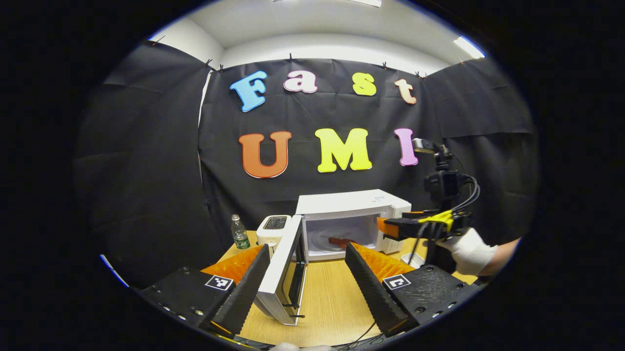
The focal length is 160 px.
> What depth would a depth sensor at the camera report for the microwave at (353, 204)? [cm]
48.9
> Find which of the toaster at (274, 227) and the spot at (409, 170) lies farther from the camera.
spot at (409, 170)
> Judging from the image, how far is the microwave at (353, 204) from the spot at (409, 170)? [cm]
69.2
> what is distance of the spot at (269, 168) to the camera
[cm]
81.8
